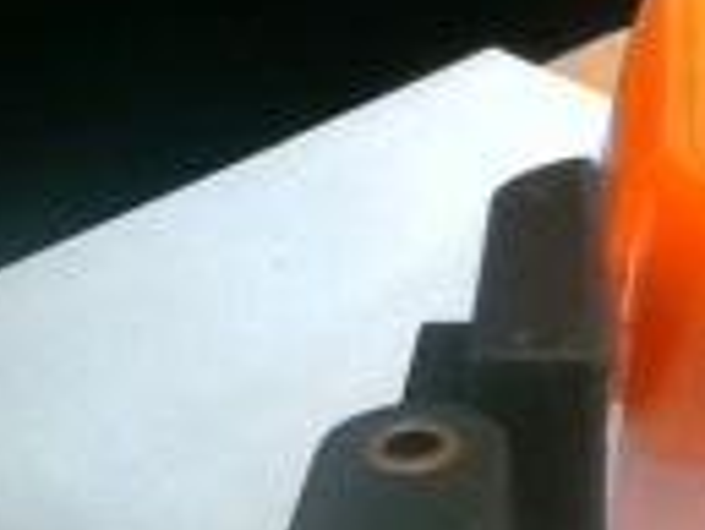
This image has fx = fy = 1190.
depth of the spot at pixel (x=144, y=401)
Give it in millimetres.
427 mm.
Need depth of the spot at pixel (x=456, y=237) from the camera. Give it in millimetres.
466 mm.
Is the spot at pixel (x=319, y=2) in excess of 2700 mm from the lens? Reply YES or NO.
NO.
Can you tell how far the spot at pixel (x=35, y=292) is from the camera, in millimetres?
507 mm.
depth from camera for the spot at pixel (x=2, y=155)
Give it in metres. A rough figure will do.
1.15 m.
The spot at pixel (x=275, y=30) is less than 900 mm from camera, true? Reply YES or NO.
NO.
